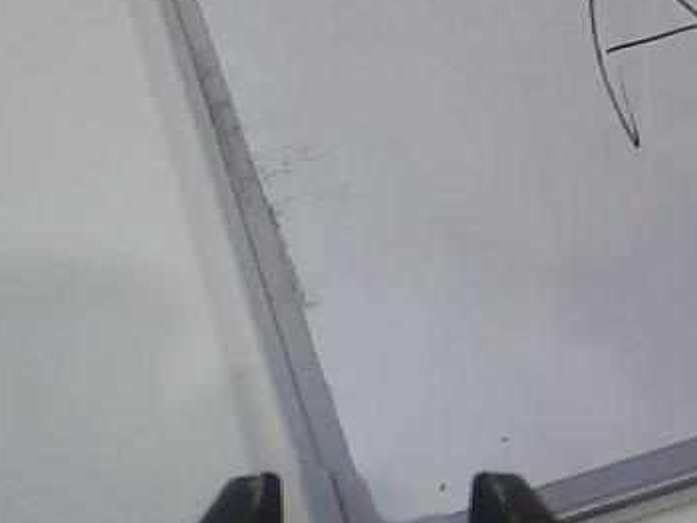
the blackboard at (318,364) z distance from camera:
35.1 centimetres
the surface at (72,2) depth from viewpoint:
50.4 centimetres
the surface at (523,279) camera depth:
36.7 centimetres
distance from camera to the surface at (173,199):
41.7 centimetres
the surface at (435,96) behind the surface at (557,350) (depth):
8.4 centimetres
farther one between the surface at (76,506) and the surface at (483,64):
The surface at (483,64)
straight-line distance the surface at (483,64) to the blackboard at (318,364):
16.9 centimetres
